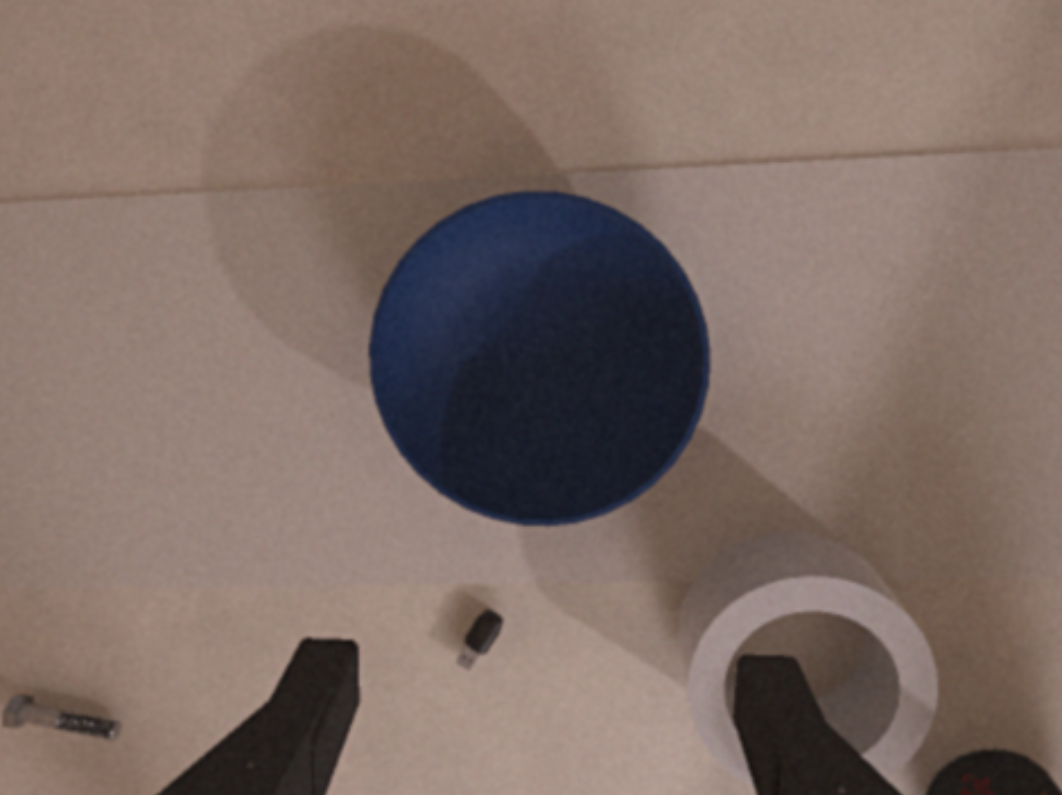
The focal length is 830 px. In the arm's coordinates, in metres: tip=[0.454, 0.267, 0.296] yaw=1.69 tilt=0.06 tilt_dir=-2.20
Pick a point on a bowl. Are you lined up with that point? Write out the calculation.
Bowl: pixel (538, 357)
Spot straight below the gripper: (579, 360)
Gap right in the image ≈ -0.019 m
Gap up in the image ≈ 0.000 m
Image right, in the arm's axes = (cos(yaw), sin(yaw)) = (cos(1.69), sin(1.69)) = (-0.119, 0.993)
Image up, in the arm's axes = (-sin(yaw), cos(yaw)) = (-0.993, -0.119)
Move = gap right × image right + gap up × image up = -0.019 × (-0.119, 0.993) + 0.000 × (-0.993, -0.119) = (0.002, -0.019) m
Target = tip + move = (0.454, 0.267) + (0.002, -0.019) = (0.456, 0.248) m
Length of the move = √(0.002² + (-0.019)²) = 0.019 m
Lined up (within 0.02 m)? 0.019 < 0.02, so yes
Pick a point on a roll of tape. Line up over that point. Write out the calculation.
Roll of tape: pixel (801, 581)
Spot straight below the gripper: (579, 360)
Gap right in the image ≈ 0.099 m
Gap up in the image ≈ -0.084 m
Image right, in the arm's axes = (cos(yaw), sin(yaw)) = (cos(1.69), sin(1.69)) = (-0.119, 0.993)
Image up, in the arm's axes = (-sin(yaw), cos(yaw)) = (-0.993, -0.119)
Move = gap right × image right + gap up × image up = 0.099 × (-0.119, 0.993) + (-0.084) × (-0.993, -0.119) = (0.072, 0.108) m
Target = tip + move = (0.454, 0.267) + (0.072, 0.108) = (0.526, 0.375) m
Length of the move = √(0.072² + 0.108²) = 0.130 m
Lined up to begin with (within 0.02 m)? 0.130 ≥ 0.02, so no
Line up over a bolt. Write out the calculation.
Bolt: pixel (57, 719)
Spot straight below the gripper: (579, 360)
Gap right in the image ≈ -0.270 m
Gap up in the image ≈ -0.204 m
Image right, in the arm's axes = (cos(yaw), sin(yaw)) = (cos(1.69), sin(1.69)) = (-0.119, 0.993)
Image up, in the arm's axes = (-sin(yaw), cos(yaw)) = (-0.993, -0.119)
Move = gap right × image right + gap up × image up = -0.270 × (-0.119, 0.993) + (-0.204) × (-0.993, -0.119) = (0.235, -0.244) m
Target = tip + move = (0.454, 0.267) + (0.235, -0.244) = (0.689, 0.023) m
Length of the move = √(0.235² + (-0.244)²) = 0.339 m
Lined up to begin with (within 0.02 m)? 0.339 ≥ 0.02, so no
